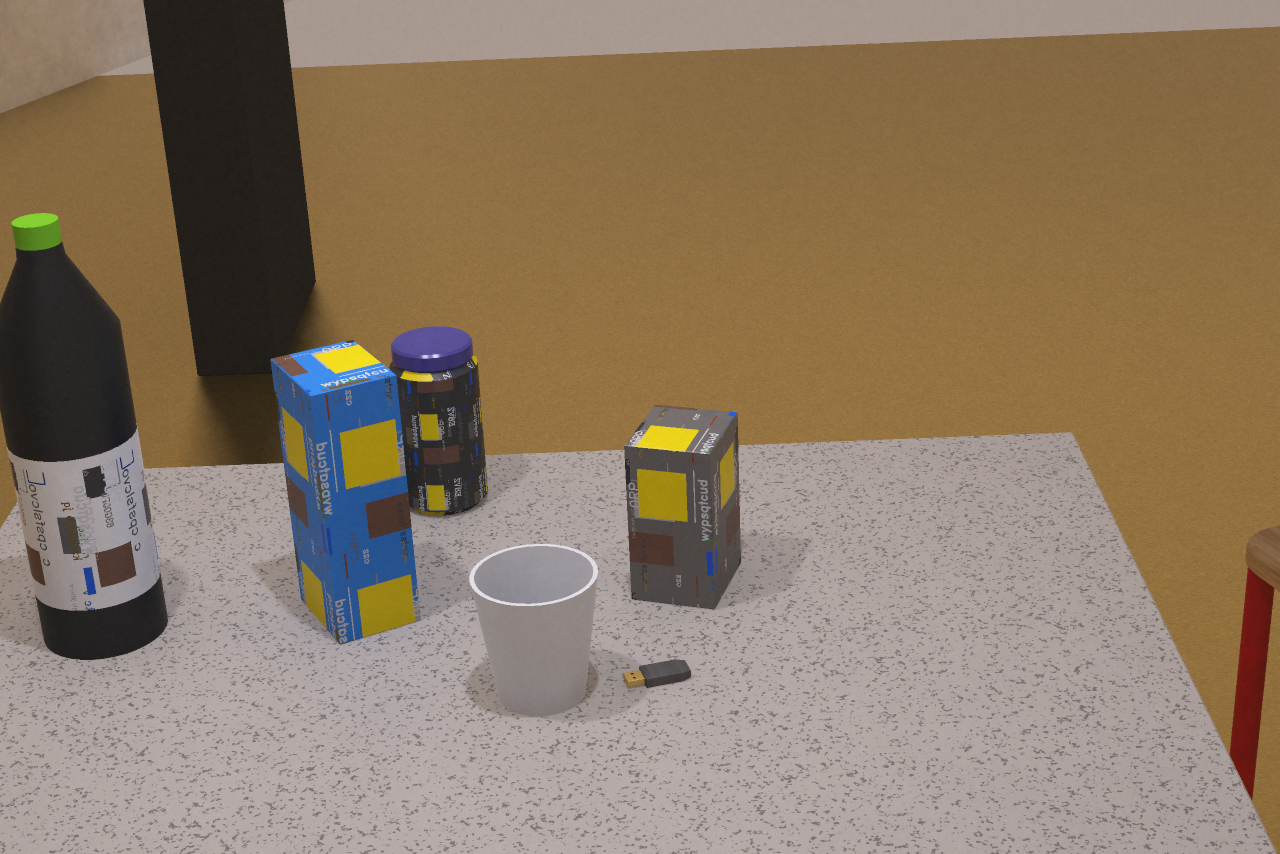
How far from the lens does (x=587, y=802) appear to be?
4.009ft

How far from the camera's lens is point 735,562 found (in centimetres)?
147.6

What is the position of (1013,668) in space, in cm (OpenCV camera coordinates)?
(25.2, 16.3, 134.3)

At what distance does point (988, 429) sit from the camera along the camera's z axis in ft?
11.07

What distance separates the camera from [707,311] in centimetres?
393.0

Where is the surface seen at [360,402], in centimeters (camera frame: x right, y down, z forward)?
(-19.0, -1.7, 134.8)

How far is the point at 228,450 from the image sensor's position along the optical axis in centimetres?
342.3

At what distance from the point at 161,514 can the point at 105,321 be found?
12.19 inches

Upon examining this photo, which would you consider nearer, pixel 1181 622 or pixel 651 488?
pixel 651 488

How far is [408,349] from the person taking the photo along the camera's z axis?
5.050 ft

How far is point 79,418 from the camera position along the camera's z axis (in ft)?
4.37

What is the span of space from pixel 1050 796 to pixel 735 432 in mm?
368

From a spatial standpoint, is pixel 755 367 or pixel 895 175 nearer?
pixel 755 367

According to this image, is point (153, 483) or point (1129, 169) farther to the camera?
point (1129, 169)

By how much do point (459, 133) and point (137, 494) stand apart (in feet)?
12.68

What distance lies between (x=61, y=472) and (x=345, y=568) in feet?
0.66

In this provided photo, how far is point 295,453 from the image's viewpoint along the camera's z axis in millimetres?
1391

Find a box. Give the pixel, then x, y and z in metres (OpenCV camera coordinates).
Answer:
[683, 505], at (0.031, 0.055, 1.403)
